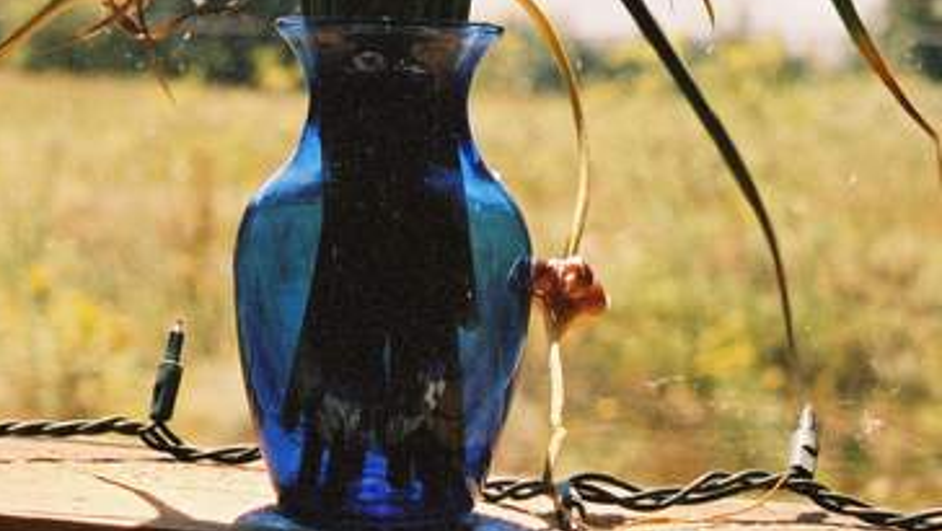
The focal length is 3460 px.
1. Okay, and how long is the blue glass vase?
0.20m
2. Give me the range from the camera to the green leaf near (671,63).
1.26m
3. To pick up the blue glass vase, how wide is it across?
0.12m
4. depth of the vase base
1.39m
